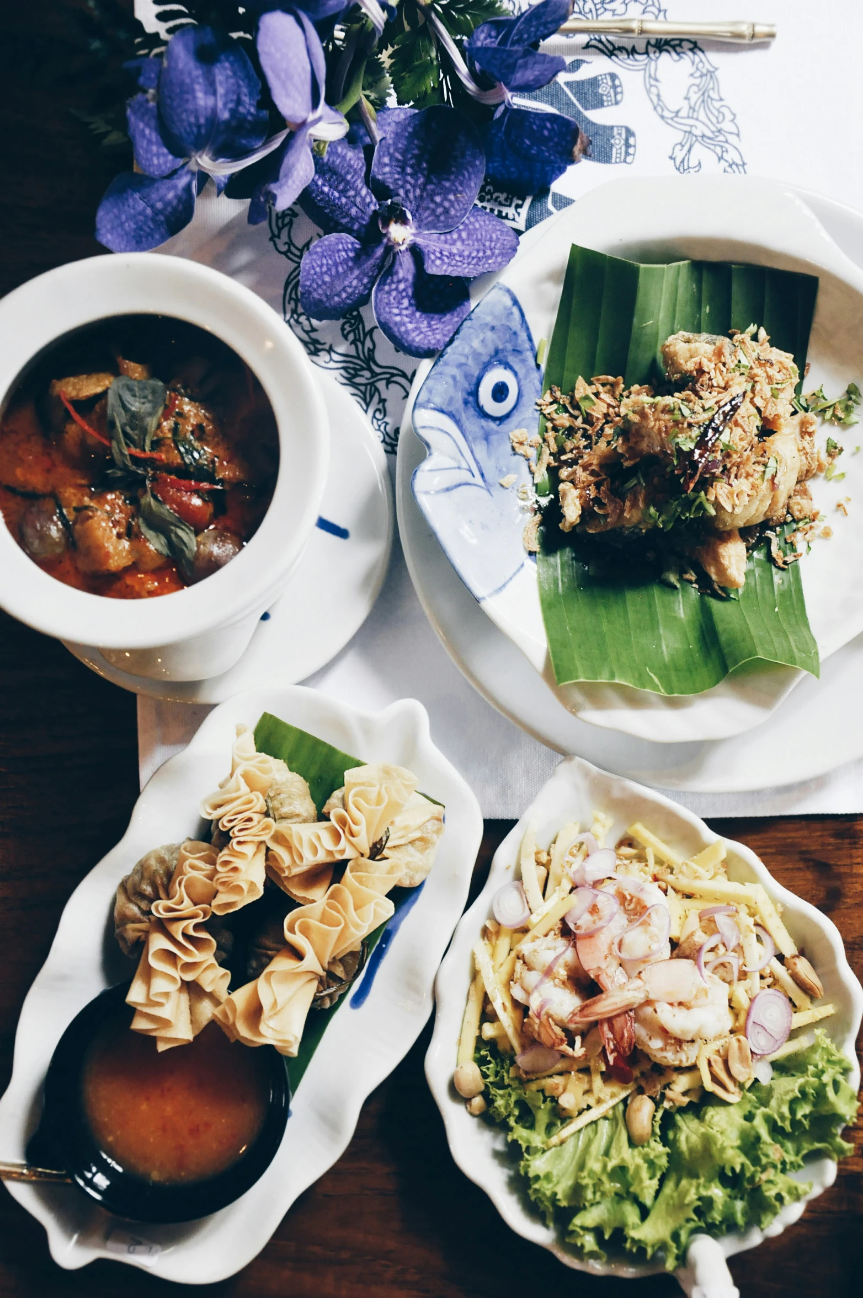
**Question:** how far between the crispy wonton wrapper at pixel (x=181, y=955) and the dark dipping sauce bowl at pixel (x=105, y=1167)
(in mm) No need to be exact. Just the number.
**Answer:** 84

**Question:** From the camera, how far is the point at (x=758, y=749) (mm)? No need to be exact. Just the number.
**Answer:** 433

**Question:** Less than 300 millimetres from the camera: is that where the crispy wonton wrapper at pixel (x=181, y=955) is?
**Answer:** nope

